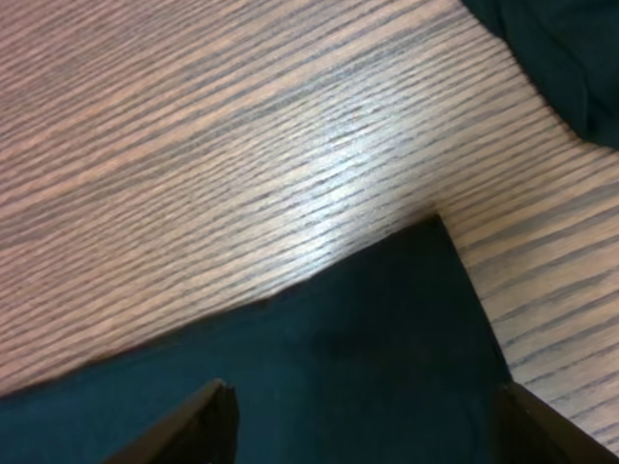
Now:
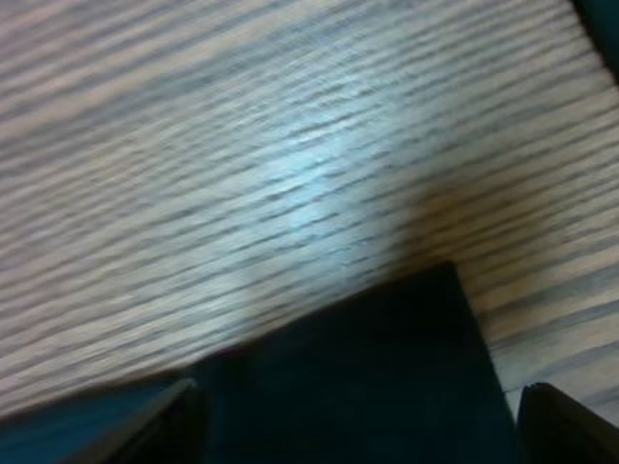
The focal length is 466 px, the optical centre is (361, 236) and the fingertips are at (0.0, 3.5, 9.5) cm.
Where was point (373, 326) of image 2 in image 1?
[391, 262]
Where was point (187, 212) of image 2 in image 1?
[265, 195]
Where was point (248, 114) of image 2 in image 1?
[301, 129]
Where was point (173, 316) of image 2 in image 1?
[259, 264]
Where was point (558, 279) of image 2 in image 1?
[510, 223]
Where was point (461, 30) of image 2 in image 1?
[435, 65]
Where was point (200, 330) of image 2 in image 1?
[278, 272]
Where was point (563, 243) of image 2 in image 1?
[512, 199]
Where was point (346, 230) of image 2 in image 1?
[369, 200]
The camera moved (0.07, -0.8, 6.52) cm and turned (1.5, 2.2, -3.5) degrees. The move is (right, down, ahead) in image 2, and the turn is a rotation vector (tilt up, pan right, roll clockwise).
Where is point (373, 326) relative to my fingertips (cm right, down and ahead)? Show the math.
In image 1: (391, 262)
Lens distortion: small
With the camera's turn undone = (391, 262) rotated by (-1.5, -2.2, 3.5) degrees = (371, 275)
Shift in y = 275 - 326 = -51 px
Pixels from centre = 275 - 236 = 39 px
Depth = (focal length × move down - pixels from centre × move ahead) / shift = (466 × (-0.8) - 39 × 6.52) / (-51) = (-372.8 - 254.28) / (-51) = -627.08 / (-51) = 12.3 cm
Right of the camera = (x - centre x) × depth / focal length = (373 - 361) × 12.3 / 466 = 0.3 cm
Down from the camera = (y - centre y) × depth / focal length = (326 - 236) × 12.3 / 466 = 2.4 cm
From the fingertips = (right, down, depth) - fingertips = (0.3, 2.4, 12.3) - (0.0, 3.5, 9.5) = (0.3, -1.1, 2.8) cm
Between the fingers? no
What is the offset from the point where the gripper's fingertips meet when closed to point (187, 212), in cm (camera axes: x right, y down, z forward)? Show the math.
In image 1: (265, 195)
Lens distortion: small
With the camera's turn undone = (265, 195) rotated by (-1.5, -2.2, 3.5) degrees = (249, 201)
Shift in x = 249 - 187 = 62 px
Pixels from centre = 249 - 361 = -112 px
Depth = (focal length × move right - pixels from centre × move ahead) / shift = (466 × 0.07 - (-112) × 6.52) / 62 = (32.62 - (-730.24)) / 62 = 762.86 / 62 = 12.3 cm
Right of the camera = (x - centre x) × depth / focal length = (187 - 361) × 12.3 / 466 = -4.6 cm
Down from the camera = (y - centre y) × depth / focal length = (212 - 236) × 12.3 / 466 = -0.6 cm
From the fingertips = (right, down, depth) - fingertips = (-4.6, -0.6, 12.3) - (0.0, 3.5, 9.5) = (-4.6, -4.1, 2.8) cm
Between the fingers? no
